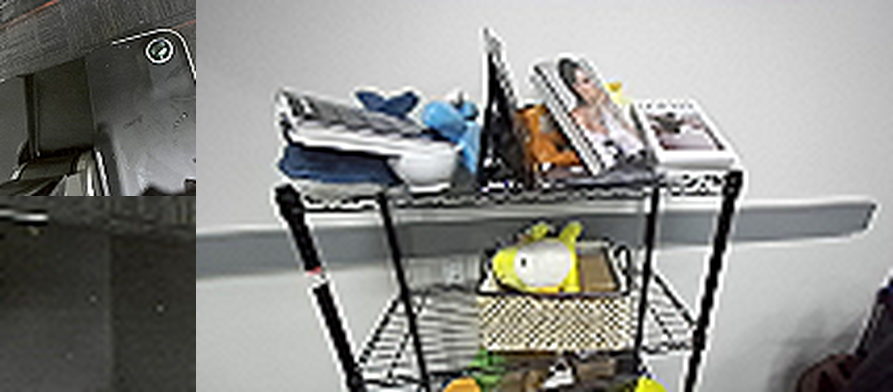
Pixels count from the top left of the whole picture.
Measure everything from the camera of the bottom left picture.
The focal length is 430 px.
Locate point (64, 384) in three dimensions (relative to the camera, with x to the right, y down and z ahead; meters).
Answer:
(-0.032, 0.086, 0.413)

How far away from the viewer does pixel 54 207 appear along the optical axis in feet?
2.391

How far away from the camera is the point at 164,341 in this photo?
0.497m

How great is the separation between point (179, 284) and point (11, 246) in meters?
0.217

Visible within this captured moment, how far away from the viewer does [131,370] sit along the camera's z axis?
1.544 feet

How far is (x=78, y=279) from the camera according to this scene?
17.56 inches

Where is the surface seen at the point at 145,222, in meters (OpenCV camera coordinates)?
(0.087, -0.133, 0.790)

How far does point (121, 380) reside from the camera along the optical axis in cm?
46.3

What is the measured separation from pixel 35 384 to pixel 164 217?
1.633 ft

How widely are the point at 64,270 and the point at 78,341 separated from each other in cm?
7.5

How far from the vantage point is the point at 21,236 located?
1.425 feet

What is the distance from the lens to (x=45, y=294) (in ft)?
1.407

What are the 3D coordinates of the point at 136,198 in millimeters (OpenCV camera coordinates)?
(70, -178, 790)

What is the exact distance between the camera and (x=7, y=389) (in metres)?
0.393

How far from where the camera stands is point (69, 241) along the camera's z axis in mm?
453

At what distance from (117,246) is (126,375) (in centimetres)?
15.5
